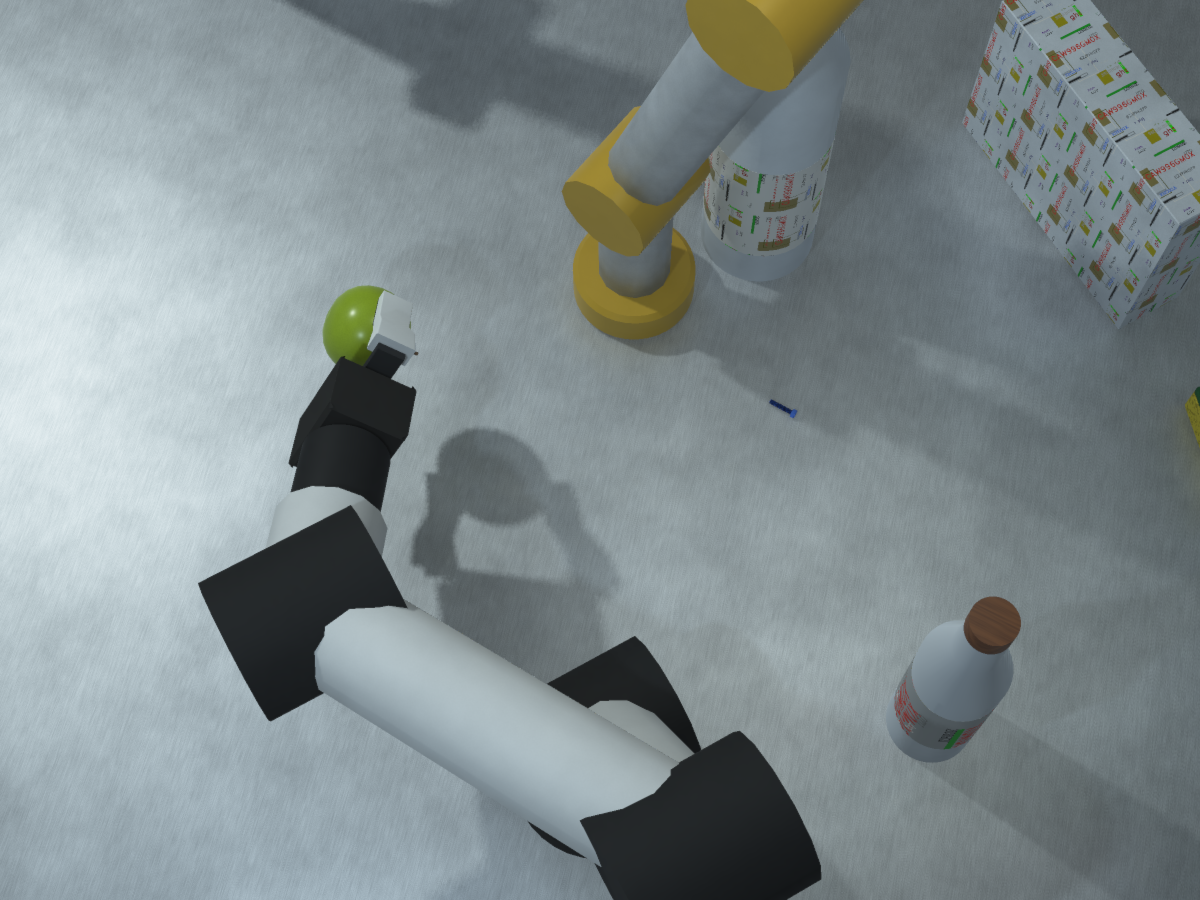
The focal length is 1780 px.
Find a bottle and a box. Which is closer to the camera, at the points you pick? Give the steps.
Bottle: at (954, 682), depth ≈ 108.6 cm
Box: at (1091, 151), depth ≈ 127.0 cm
Comparison: 108.6 < 127.0
Closer: bottle
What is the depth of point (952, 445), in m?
1.322
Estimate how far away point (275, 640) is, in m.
1.003
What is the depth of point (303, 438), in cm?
114.8
